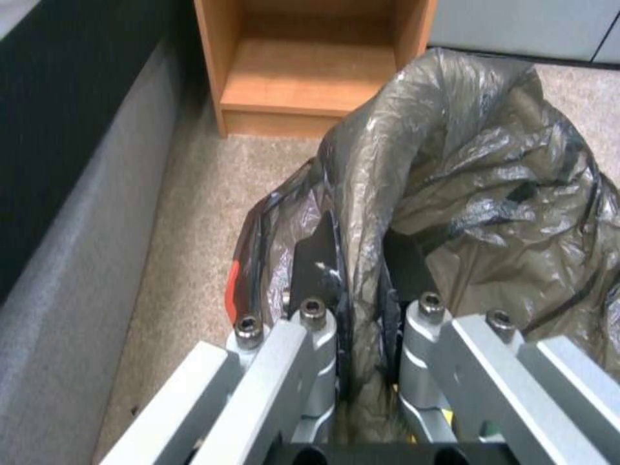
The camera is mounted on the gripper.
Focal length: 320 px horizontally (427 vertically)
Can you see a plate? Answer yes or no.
no
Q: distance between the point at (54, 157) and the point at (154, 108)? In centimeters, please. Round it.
26 cm
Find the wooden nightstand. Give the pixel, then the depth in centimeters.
(310, 70), 69 cm
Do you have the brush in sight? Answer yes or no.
no
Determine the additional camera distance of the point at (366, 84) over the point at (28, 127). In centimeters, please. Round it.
39 cm
